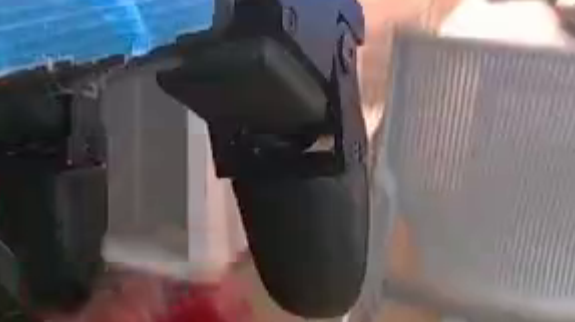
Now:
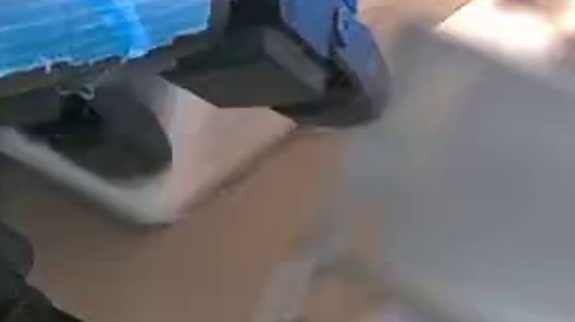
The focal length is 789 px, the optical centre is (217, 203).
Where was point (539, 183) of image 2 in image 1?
[570, 167]
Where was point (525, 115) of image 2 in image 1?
[538, 104]
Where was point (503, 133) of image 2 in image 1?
[521, 126]
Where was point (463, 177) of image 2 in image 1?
[493, 178]
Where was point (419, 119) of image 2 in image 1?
[435, 131]
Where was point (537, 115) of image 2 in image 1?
[550, 101]
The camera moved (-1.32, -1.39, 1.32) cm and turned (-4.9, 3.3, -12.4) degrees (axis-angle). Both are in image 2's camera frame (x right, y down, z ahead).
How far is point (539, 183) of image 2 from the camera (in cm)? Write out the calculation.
Same point in image 1: (570, 167)
Lens distortion: small
Corrected for the turn = (570, 167) rotated by (4.9, -3.3, 12.4) degrees = (525, 172)
Disparity in x = 525 − 539 = -14 px
Pixels from centre = 525 − 217 = 308 px
Depth = (focal length × move right − pixels from centre × move ahead) ÷ disparity = (789 × (-1.32) − 308 × 1.32) ÷ (-14) = (-1041.48 − 406.56) ÷ (-14) = -1448.04 ÷ (-14) = 103.4 cm
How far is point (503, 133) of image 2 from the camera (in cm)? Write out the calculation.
Same point in image 1: (521, 126)
Lens distortion: small
Corrected for the turn = (521, 126) rotated by (4.9, -3.3, 12.4) degrees = (489, 122)
Disparity in x = 489 − 503 = -14 px
Pixels from centre = 489 − 217 = 272 px
Depth = (focal length × move right − pixels from centre × move ahead) ÷ disparity = (789 × (-1.32) − 272 × 1.32) ÷ (-14) = (-1041.48 − 359.04) ÷ (-14) = -1400.52 ÷ (-14) = 100.0 cm
